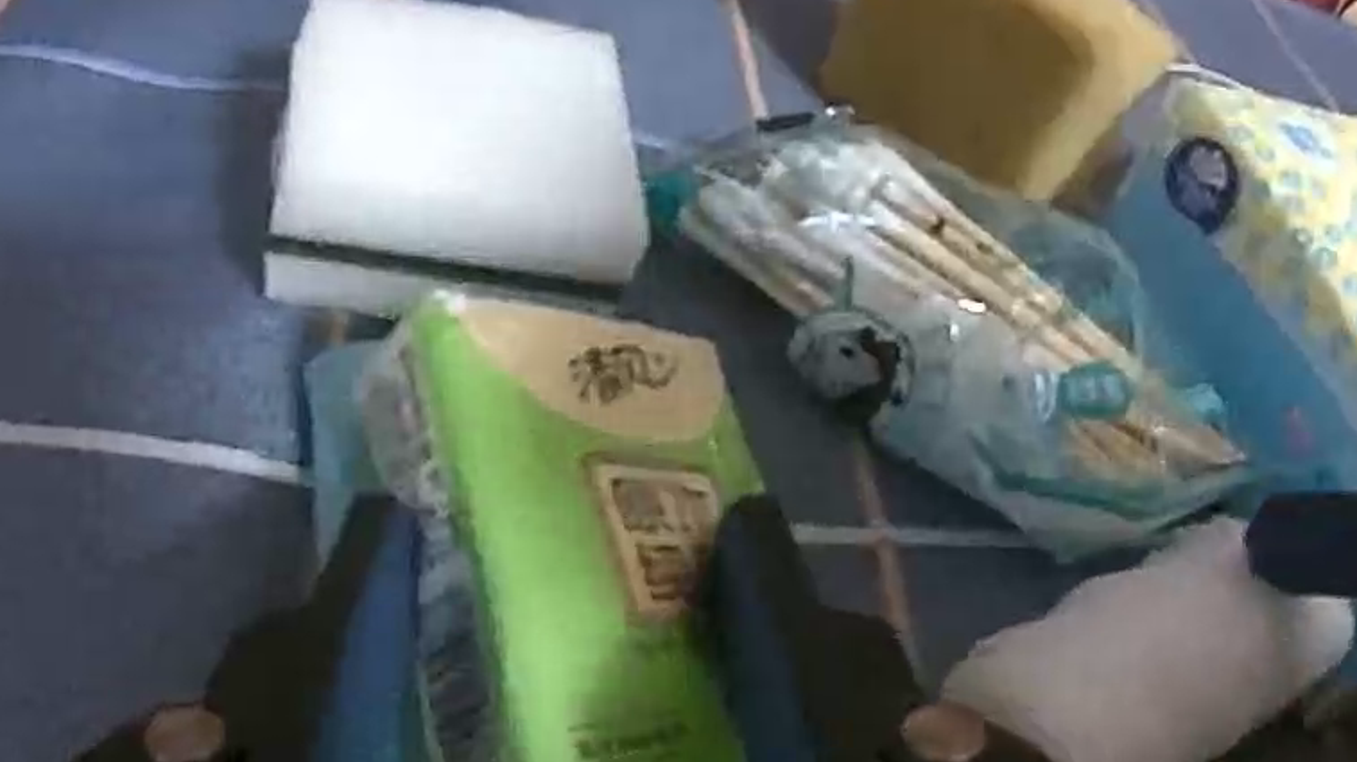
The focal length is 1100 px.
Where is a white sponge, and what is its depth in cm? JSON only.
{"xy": [450, 147], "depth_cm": 16.7}
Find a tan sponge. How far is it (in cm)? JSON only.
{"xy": [977, 42], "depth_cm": 21.9}
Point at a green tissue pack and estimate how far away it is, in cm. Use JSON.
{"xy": [570, 463], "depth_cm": 12.1}
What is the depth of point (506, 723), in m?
0.101
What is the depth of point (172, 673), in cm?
12.9
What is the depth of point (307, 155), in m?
0.156
